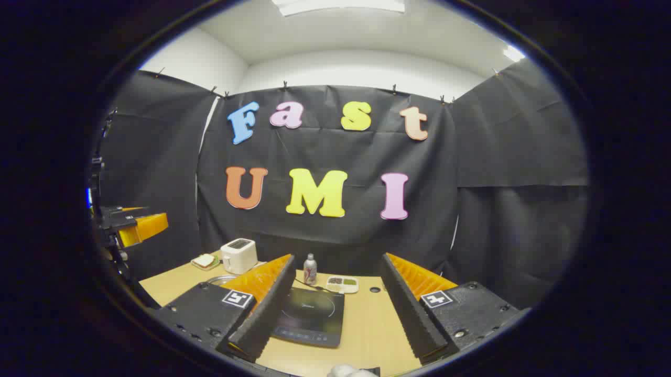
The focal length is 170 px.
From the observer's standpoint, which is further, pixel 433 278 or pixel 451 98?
pixel 451 98

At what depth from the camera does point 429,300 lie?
0.061 m

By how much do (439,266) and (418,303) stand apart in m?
1.110

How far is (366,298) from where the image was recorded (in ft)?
1.959

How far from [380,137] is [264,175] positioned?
76.3 cm

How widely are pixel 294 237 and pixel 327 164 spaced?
526mm

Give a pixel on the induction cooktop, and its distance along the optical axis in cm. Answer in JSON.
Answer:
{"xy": [310, 316], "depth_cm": 42.2}

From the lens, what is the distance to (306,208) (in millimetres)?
953

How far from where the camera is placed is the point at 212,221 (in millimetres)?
940

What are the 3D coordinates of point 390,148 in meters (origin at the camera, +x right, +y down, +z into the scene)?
(0.326, -0.302, 0.936)

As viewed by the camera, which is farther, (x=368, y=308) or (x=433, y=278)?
(x=368, y=308)

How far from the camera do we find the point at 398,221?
35.54 inches

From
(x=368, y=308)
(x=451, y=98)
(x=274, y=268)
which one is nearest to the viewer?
(x=274, y=268)

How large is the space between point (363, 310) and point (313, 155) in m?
0.949

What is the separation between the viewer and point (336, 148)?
97.1 cm

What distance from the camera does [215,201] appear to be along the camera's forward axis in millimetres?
943

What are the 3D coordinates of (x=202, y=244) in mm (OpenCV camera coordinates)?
(-1044, 460, 930)

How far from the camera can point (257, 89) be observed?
1.112 metres
